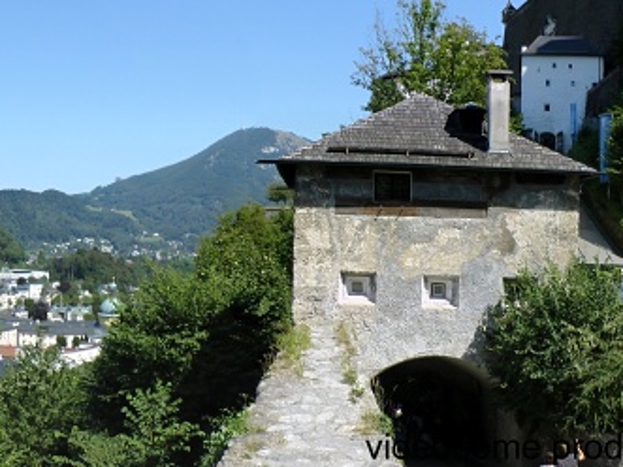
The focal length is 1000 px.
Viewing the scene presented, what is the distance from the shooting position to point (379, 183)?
54.5ft

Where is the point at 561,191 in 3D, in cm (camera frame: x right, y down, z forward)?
(419, -71, 1700)

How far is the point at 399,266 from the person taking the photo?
16.6 meters

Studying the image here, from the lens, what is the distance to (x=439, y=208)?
16.7m

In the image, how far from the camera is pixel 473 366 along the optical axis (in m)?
17.2

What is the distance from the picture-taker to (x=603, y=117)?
44.4 meters

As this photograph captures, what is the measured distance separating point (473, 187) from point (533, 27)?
5620cm

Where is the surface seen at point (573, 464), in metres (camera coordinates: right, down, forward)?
(3.59, 3.17, 13.94)

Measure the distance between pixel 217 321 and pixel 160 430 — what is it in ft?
13.9

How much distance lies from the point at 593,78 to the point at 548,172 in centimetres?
3907

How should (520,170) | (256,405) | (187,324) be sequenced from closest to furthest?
(256,405), (520,170), (187,324)

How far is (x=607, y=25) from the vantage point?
2259 inches

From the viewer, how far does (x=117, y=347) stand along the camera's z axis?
2254cm

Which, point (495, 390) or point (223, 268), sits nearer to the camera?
point (495, 390)

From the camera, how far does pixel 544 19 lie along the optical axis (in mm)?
67738

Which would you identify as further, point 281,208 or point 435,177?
point 281,208

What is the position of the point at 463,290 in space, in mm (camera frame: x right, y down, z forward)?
(2524, 953, 16741)

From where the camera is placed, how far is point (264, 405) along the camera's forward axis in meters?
14.0

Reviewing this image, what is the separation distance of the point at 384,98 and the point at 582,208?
360 inches

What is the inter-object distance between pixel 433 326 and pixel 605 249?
60.3 feet

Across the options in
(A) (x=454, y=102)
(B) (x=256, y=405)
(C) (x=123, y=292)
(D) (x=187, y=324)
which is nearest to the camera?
(B) (x=256, y=405)

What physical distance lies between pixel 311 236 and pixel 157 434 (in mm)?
5403

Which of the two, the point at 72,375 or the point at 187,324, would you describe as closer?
the point at 187,324
